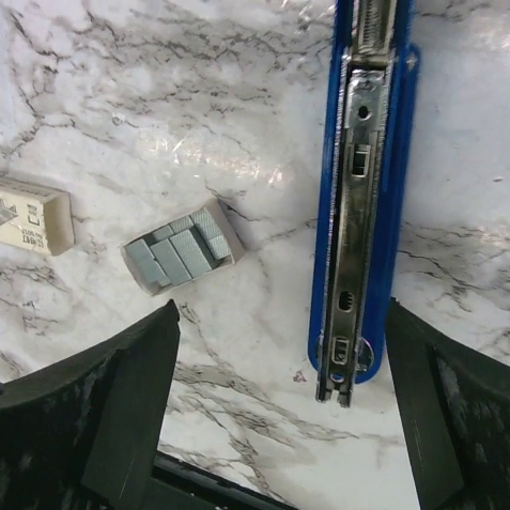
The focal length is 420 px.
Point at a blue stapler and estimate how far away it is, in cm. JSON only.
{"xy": [375, 61], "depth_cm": 13.0}
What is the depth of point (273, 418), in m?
0.244
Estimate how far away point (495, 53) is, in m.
0.142
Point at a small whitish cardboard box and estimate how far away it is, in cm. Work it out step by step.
Location: (16, 213)
Opposite edges: (8, 243), (23, 180)
Size in pixels = √((23 - 8)² + (243 - 180)²) = 65 px
Real size ≈ 3.4 cm
Depth = focal length · real size / size in pixels = 420 · 3.4 / 65 = 22.0 cm
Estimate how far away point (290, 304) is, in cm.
20.7
